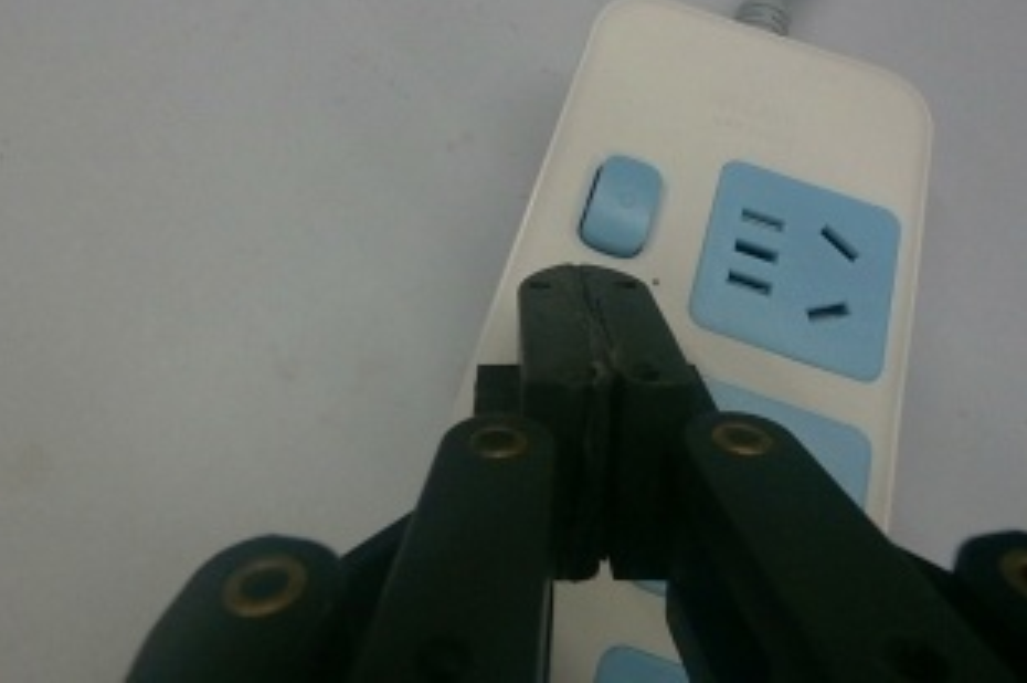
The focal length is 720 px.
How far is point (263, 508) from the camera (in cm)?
13.2
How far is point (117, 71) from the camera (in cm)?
16.3
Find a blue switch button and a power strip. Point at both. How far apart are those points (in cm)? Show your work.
Blue switch button: at (624, 203), depth ≈ 12.6 cm
Power strip: at (733, 174), depth ≈ 13.1 cm
Difference in the image plane ≈ 2.2 cm
Depth difference = 13.1 - 12.6 = 0.5 cm
Total distance = sqrt(difference in the image plane^2 + depth difference^2) = sqrt(2.2^2 + 0.5^2) = 2.3 cm
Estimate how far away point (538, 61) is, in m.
0.17
